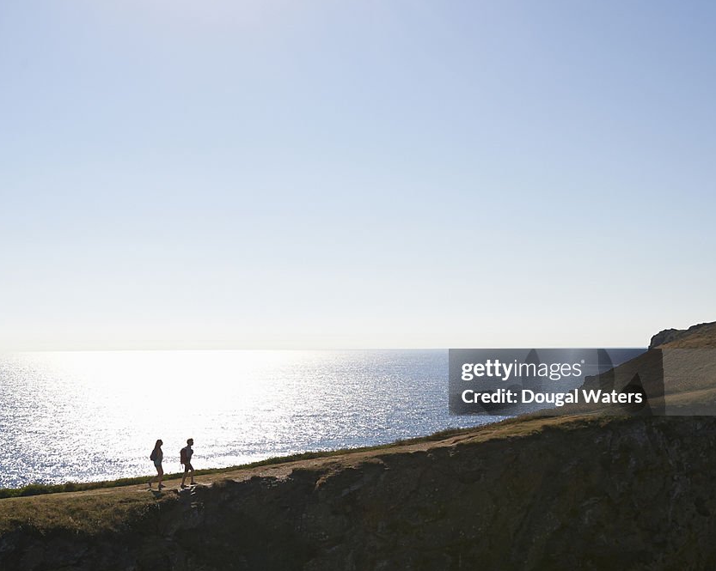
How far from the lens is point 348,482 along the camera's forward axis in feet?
107

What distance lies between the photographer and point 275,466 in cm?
3636

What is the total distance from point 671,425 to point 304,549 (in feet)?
74.1

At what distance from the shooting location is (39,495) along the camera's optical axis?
33.6 m

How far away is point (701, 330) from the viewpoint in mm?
66462

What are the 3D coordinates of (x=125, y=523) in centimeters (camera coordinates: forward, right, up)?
(2803, -1100, -1125)

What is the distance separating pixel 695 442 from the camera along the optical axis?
113ft

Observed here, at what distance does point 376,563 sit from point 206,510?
9.04 m

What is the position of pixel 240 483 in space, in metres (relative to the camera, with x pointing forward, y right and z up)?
(32.09, -6.39, -10.78)

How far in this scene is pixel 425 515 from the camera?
1253 inches

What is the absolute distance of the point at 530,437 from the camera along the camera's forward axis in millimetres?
35132

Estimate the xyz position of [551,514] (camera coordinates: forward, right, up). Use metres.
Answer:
(32.09, 10.53, -12.49)

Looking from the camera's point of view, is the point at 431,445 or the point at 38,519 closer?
the point at 38,519

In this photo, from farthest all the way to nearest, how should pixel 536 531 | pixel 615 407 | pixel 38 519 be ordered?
1. pixel 615 407
2. pixel 536 531
3. pixel 38 519

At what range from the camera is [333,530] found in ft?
101

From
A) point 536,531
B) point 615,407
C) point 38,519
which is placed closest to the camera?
point 38,519

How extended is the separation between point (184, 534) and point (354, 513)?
8.69m

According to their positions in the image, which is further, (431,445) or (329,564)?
(431,445)

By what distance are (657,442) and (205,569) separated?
25.8 metres

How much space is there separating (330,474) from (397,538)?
4976 mm

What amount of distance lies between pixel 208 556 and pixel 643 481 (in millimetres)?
23721

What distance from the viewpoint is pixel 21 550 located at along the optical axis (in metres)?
25.6

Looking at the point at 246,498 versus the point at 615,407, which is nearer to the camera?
the point at 246,498
